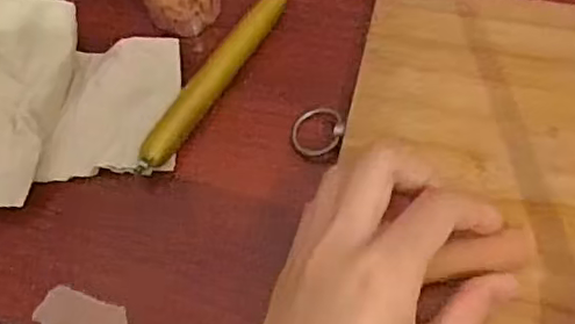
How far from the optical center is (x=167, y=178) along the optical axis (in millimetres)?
329

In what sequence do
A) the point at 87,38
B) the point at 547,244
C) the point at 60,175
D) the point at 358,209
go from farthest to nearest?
the point at 87,38
the point at 60,175
the point at 547,244
the point at 358,209

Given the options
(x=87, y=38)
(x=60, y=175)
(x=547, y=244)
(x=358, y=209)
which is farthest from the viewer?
(x=87, y=38)

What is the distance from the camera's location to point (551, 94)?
330mm

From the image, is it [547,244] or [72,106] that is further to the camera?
[72,106]

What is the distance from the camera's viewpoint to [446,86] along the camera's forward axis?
0.34m

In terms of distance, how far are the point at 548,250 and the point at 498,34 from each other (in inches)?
4.81

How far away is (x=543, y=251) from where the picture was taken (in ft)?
0.96

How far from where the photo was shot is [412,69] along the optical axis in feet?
1.13

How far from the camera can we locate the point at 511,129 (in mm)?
322

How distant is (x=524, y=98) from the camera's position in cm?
33.0

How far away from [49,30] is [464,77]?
0.709 feet

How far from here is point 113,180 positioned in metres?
0.33

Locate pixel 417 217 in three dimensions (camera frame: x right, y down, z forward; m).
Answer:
(0.047, 0.020, 0.242)

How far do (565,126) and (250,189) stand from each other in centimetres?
15.3

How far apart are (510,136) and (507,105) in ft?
0.06

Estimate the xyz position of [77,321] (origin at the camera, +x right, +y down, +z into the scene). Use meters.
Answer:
(-0.095, 0.072, 0.293)

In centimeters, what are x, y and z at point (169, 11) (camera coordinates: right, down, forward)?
(-6.5, -8.3, 35.4)

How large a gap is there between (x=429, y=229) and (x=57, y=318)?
0.558 feet

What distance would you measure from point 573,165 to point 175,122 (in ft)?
0.62

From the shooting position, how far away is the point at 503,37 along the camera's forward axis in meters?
0.35

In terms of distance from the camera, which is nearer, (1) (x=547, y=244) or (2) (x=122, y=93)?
(1) (x=547, y=244)

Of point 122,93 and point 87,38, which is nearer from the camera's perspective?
point 122,93
